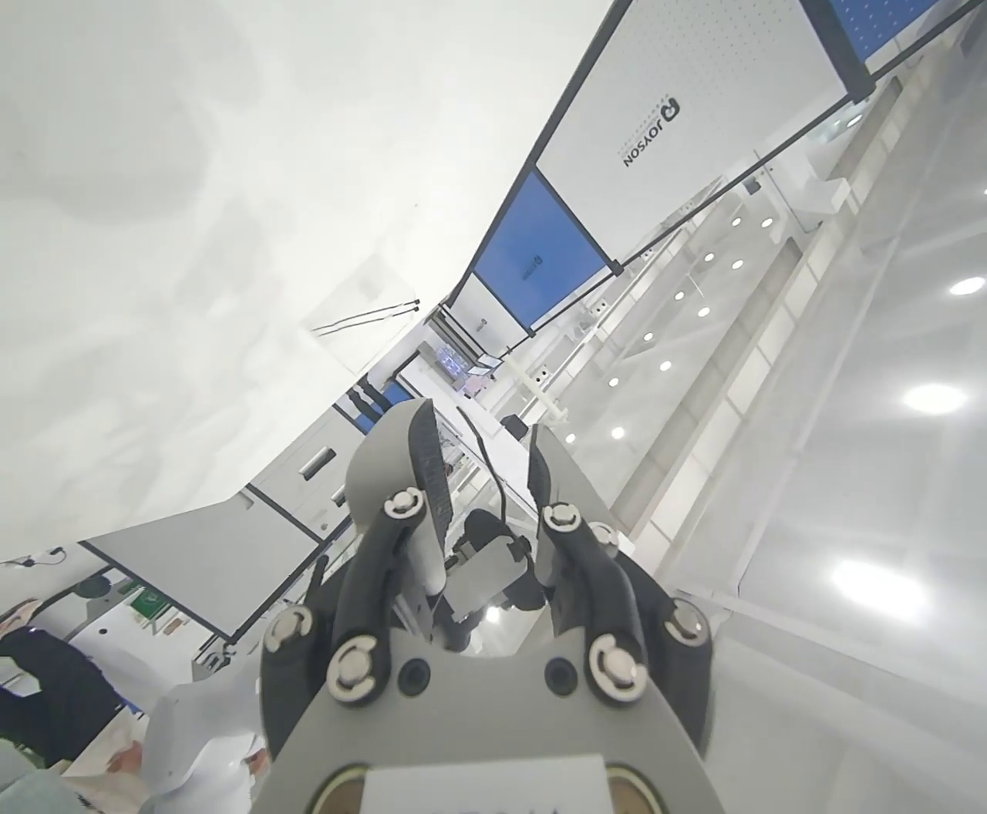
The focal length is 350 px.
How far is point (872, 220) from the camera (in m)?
3.775
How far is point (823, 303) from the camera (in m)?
3.827
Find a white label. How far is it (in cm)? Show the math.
Position in the image: (553, 784)
Edge pixels: (365, 784), (607, 784)
Apparent size = 607 - 365 = 242 px
True size: about 3.4 cm
Distance = focal length * true size / apparent size = 350 * 3.4 / 242 = 4.9 cm
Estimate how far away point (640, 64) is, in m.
1.623
